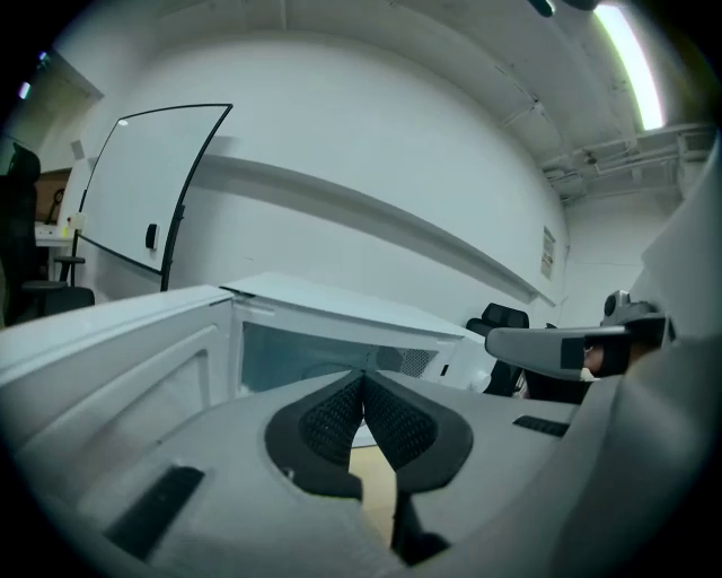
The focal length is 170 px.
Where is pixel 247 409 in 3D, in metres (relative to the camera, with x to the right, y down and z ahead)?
(-0.049, 0.053, 0.056)

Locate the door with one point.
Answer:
(107, 378)

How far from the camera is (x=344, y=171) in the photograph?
30.02 inches

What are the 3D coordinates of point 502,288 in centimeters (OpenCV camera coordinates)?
(126.5, 1.1, 126.3)

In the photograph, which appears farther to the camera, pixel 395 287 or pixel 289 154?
pixel 395 287

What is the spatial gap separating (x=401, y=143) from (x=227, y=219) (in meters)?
1.089

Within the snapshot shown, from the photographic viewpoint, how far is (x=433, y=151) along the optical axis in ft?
2.814

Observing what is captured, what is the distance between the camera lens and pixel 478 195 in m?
0.965

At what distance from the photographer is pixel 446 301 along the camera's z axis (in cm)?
112.6

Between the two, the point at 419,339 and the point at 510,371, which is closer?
the point at 419,339

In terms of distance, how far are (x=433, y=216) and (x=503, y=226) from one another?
0.702 m

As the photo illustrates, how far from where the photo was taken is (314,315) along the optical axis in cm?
18.2

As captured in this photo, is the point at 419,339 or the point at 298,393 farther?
the point at 419,339

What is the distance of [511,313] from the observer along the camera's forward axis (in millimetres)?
926

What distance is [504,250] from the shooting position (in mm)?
1067

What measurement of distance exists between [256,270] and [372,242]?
678 millimetres

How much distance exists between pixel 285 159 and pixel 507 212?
1584mm

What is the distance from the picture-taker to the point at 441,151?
871 millimetres
